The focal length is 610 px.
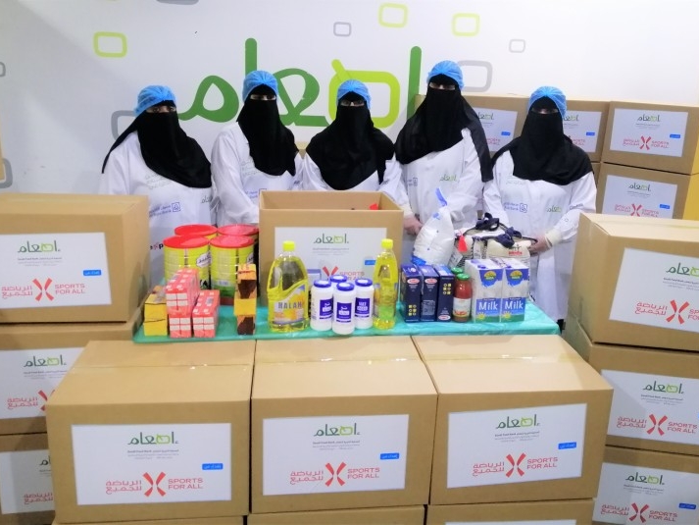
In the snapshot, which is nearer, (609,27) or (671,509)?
(671,509)

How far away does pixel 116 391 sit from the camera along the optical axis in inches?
57.8

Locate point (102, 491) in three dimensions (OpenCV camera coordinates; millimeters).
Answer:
(-591, 546, 1459)

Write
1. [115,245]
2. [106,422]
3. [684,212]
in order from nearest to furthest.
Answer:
1. [106,422]
2. [115,245]
3. [684,212]

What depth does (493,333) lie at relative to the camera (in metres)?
1.85

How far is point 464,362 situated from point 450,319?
0.75ft

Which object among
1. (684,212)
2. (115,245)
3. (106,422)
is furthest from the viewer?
(684,212)

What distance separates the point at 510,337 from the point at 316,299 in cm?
60

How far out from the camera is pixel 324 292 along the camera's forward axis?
5.64 feet

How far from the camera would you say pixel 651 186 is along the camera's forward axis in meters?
3.07

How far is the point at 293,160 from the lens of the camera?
9.36 feet

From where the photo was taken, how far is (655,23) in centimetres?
352

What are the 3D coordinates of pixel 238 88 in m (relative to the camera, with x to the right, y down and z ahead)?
(-0.60, -0.94, 3.29)

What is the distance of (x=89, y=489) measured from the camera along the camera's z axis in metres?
1.45

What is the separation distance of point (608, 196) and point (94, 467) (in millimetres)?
2785

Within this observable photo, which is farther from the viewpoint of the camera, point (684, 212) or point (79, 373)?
point (684, 212)

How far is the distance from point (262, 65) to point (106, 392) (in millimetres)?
2297

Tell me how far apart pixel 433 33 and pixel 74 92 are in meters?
1.96

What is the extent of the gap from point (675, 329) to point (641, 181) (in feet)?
5.07

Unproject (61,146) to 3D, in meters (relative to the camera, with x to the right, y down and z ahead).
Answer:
(-1.53, -0.61, 3.25)

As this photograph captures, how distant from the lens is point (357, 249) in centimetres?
188

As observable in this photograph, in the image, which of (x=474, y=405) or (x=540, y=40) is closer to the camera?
(x=474, y=405)

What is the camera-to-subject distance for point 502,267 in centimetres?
183
